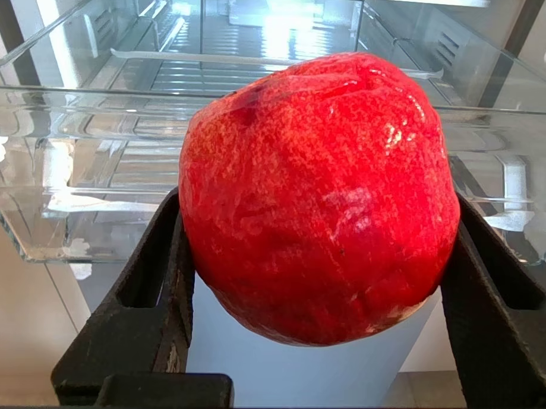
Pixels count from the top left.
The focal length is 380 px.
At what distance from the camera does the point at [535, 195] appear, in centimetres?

34.4 centimetres

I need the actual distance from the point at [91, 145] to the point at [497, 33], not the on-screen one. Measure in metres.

0.469 metres

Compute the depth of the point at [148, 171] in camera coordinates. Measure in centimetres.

28.0 centimetres

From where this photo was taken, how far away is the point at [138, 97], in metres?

0.249 metres

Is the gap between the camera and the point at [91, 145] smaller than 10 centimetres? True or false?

False

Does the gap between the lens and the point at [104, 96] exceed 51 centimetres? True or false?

False

